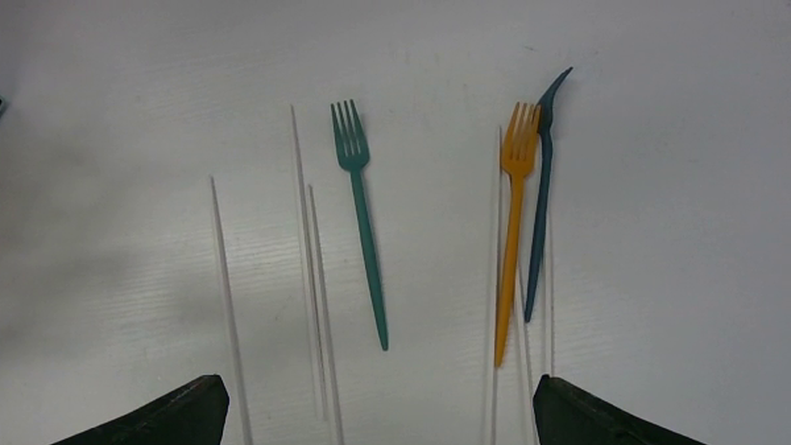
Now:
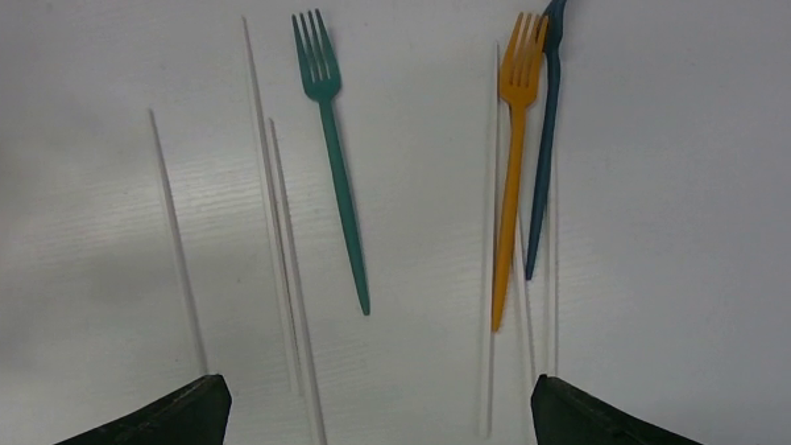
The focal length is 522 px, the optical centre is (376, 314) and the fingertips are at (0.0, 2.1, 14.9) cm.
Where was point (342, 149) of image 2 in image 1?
[368, 211]
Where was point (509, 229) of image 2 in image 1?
[510, 278]
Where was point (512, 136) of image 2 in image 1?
[512, 201]
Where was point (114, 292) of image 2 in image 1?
[169, 325]
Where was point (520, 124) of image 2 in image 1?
[519, 191]
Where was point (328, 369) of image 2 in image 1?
[350, 397]
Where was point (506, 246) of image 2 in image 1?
[508, 293]
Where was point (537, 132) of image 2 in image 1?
[533, 198]
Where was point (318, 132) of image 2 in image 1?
[349, 196]
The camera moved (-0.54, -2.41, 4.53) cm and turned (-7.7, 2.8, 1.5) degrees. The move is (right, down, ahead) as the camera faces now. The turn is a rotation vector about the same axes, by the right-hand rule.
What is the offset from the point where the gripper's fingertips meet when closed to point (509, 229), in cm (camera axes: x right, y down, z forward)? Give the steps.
Same point in image 1: (510, 278)
Lens distortion: small
Without the rotation = (510, 278) rotated by (7.7, -2.8, -1.5) degrees = (483, 204)
Disparity in x = 483 − 509 = -26 px
Pixels from centre = 483 − 376 = 107 px
Depth = (focal length × move right − pixels from centre × move ahead) ÷ disparity = (522 × (-0.54) − 107 × 4.53) ÷ (-26) = (-281.88 − 484.71) ÷ (-26) = -766.59 ÷ (-26) = 29.5 cm
Right of the camera = (x − centre x) × depth ÷ focal length = (509 − 376) × 29.5 ÷ 522 = 7.5 cm
Down from the camera = (y − centre y) × depth ÷ focal length = (229 − 314) × 29.5 ÷ 522 = -4.8 cm
From the fingertips = (right, down, depth) − fingertips = (7.5, -4.8, 29.5) − (0.0, 2.1, 14.9) = (7.5, -6.9, 14.6) cm
Between the fingers? no
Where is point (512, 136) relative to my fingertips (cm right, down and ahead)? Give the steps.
Same point in image 1: (512, 201)
Lens distortion: small
Without the rotation = (512, 201) rotated by (7.7, -2.8, -1.5) degrees = (486, 123)
Disparity in x = 486 − 512 = -26 px
Pixels from centre = 486 − 376 = 110 px
Depth = (focal length × move right − pixels from centre × move ahead) ÷ disparity = (522 × (-0.54) − 110 × 4.53) ÷ (-26) = (-281.88 − 498.3) ÷ (-26) = -780.18 ÷ (-26) = 30.0 cm
Right of the camera = (x − centre x) × depth ÷ focal length = (512 − 376) × 30.0 ÷ 522 = 7.8 cm
Down from the camera = (y − centre y) × depth ÷ focal length = (136 − 314) × 30.0 ÷ 522 = -10.2 cm
From the fingertips = (right, down, depth) − fingertips = (7.8, -10.2, 30.0) − (0.0, 2.1, 14.9) = (7.8, -12.3, 15.1) cm
Between the fingers? no
